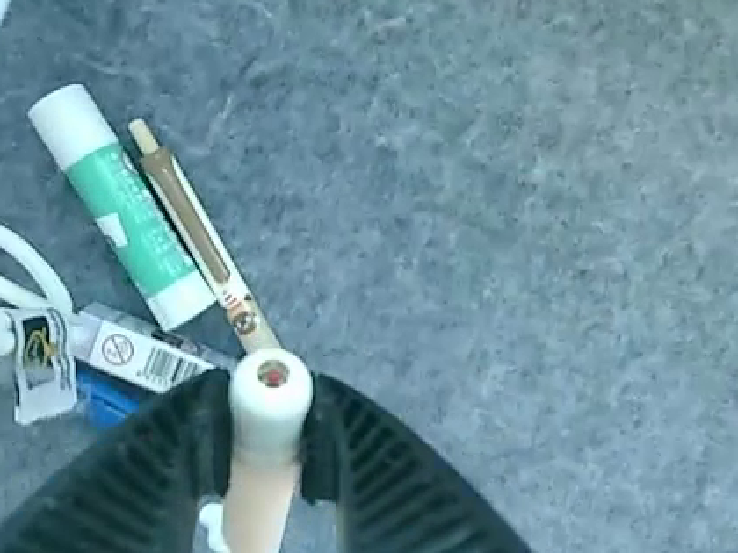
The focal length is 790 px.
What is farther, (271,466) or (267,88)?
(267,88)

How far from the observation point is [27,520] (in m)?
0.09

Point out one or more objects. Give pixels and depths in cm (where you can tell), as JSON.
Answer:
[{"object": "carpet", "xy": [575, 86], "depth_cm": 25.4}, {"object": "pale pen", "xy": [253, 511]}]

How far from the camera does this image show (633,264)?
0.26 metres

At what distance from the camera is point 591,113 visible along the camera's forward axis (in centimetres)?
25.6

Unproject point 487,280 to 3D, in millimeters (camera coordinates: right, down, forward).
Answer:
(39, 1, 263)

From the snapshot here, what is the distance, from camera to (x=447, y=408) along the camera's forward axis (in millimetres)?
271

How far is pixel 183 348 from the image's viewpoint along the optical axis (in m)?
0.25

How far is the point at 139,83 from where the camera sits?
0.25 meters

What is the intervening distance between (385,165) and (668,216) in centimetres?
9.2

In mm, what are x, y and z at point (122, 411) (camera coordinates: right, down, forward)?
(-82, 45, 260)

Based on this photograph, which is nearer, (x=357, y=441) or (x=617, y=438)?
(x=357, y=441)

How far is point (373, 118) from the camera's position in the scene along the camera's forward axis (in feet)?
0.84

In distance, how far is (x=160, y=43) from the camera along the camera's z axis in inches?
9.91

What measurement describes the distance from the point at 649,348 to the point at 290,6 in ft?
0.53

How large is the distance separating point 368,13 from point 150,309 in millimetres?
122

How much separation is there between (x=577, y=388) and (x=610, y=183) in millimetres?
68
